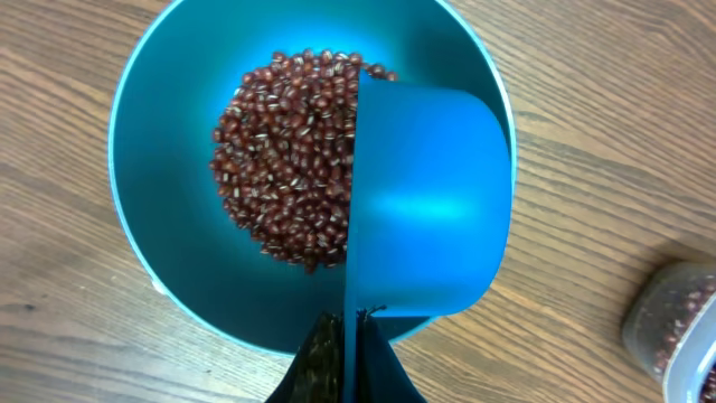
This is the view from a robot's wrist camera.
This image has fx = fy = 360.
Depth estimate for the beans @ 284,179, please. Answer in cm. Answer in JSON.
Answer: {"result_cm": 19.2}
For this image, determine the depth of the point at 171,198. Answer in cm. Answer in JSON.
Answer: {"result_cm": 17.6}
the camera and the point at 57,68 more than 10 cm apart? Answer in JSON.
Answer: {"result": true}
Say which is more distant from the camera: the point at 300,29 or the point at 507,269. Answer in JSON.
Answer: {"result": "point at 507,269"}
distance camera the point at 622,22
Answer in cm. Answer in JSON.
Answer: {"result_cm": 23.6}
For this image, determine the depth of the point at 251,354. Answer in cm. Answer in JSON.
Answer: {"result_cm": 27.0}
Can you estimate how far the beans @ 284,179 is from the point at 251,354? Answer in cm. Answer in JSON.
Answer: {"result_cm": 15.4}
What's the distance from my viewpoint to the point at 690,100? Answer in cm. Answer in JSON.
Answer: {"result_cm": 24.4}
